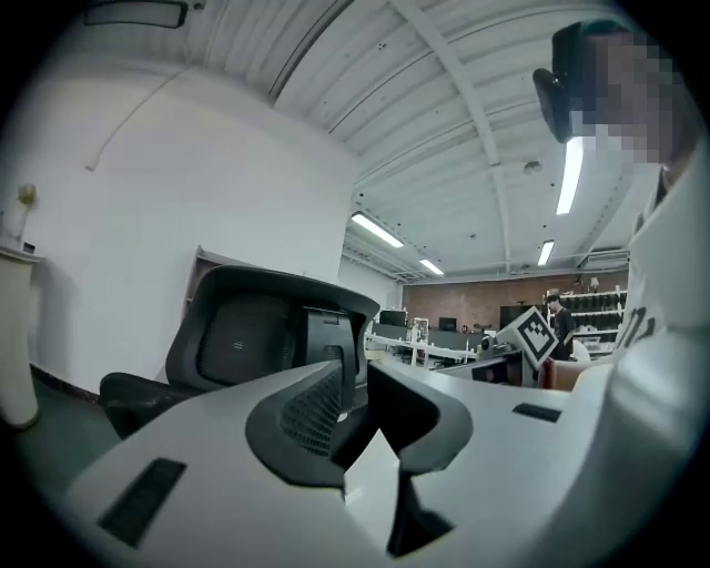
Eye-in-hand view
distance camera to the point at [448, 326]: 4.34 m
distance camera to the point at [411, 185]: 2.03 m
distance camera to the point at [453, 249]: 3.55 m
distance camera to the point at [229, 256]: 0.84 m
distance camera to the point at [342, 145]: 1.49 m
distance camera to the point at [324, 212]: 1.32 m
camera range to the point at [363, 242]: 3.76 m
line length the point at [363, 242] to the point at [448, 326]: 3.39 m
